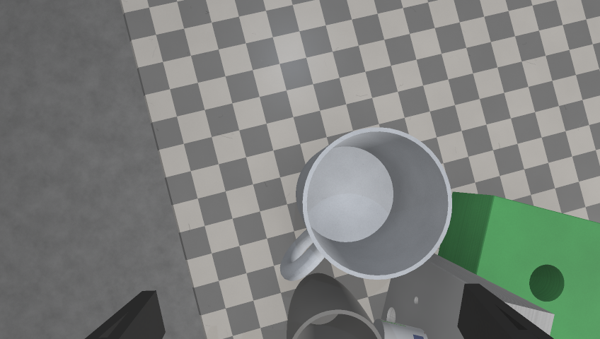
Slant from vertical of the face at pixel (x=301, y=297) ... 3 deg
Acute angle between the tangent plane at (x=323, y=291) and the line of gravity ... 2 deg
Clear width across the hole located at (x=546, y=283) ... 2.4 centimeters
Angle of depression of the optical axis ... 86 deg
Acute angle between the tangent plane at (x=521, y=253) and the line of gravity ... 90 deg
